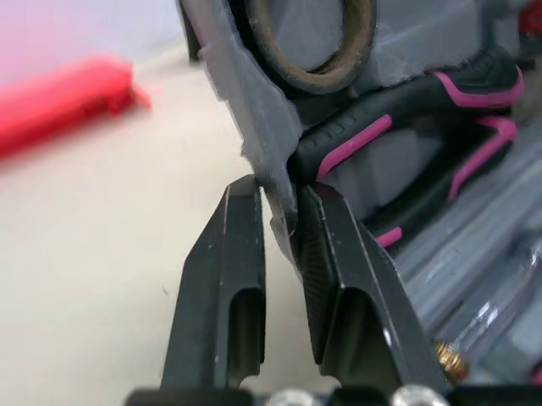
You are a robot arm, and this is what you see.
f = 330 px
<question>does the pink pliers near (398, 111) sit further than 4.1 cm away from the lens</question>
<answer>Yes.</answer>
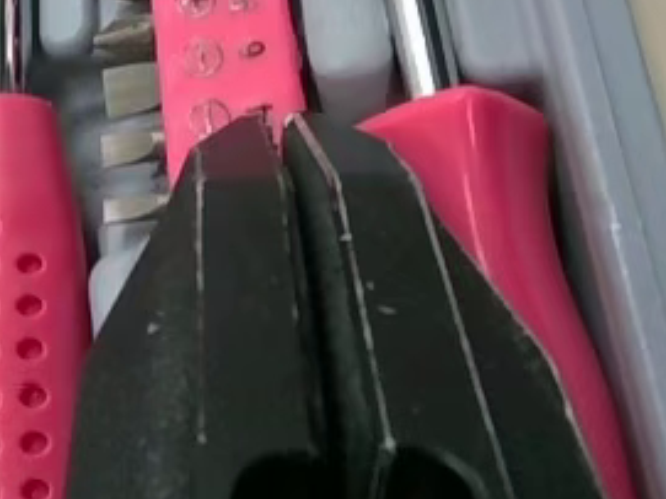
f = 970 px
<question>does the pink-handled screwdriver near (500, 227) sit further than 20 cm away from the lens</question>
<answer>No.</answer>
